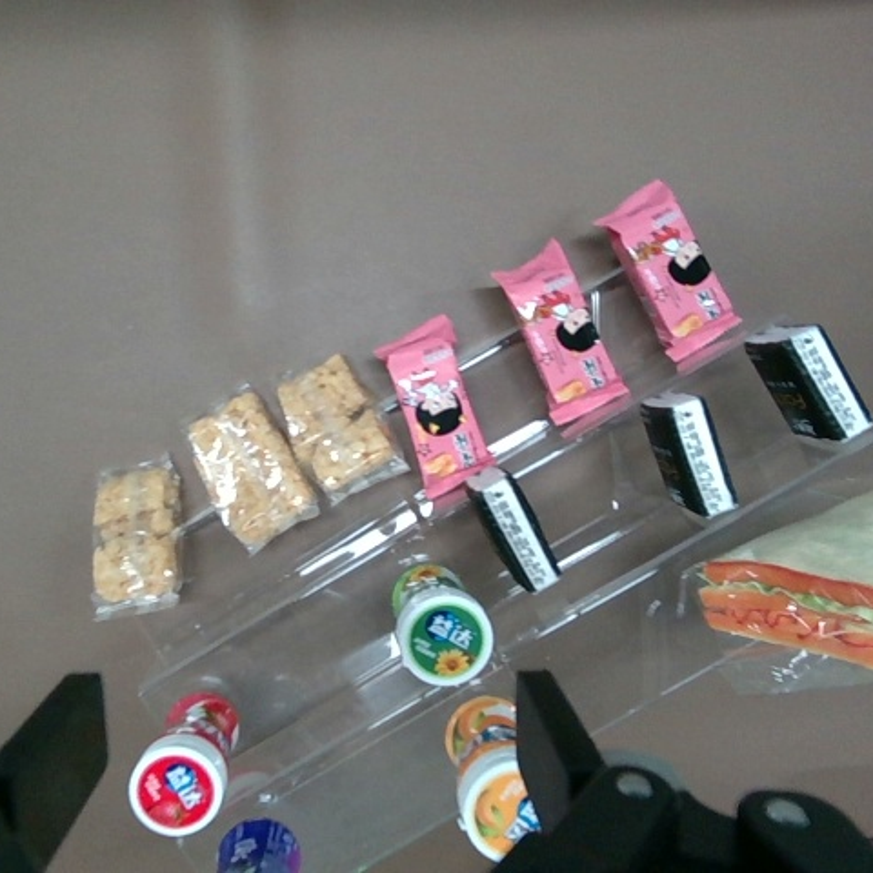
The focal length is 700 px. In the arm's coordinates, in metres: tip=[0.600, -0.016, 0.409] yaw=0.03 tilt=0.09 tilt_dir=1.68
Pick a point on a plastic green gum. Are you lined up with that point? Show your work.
Plastic green gum: at (441, 628)
Going straight down, the gripper lands at: (354, 492)
Offset right in the image ≈ 0.052 m
Offset up in the image ≈ -0.068 m
Image right, in the arm's axes = (cos(yaw), sin(yaw)) = (cos(0.03), sin(0.03)) = (1.000, 0.030)
Image up, in the arm's axes = (-sin(yaw), cos(yaw)) = (-0.030, 1.000)
Move = offset right · image right + offset up · image up = 0.052 · (1.000, 0.030) + (-0.068) · (-0.030, 1.000) = (0.054, -0.066) m
Goal = tip + move = (0.600, -0.016) + (0.054, -0.066) = (0.654, -0.082) m
Distance to move = √(0.054² + (-0.066)²) = 0.085 m
Lined up (within 0.02 m)? 0.085 ≥ 0.02, so no
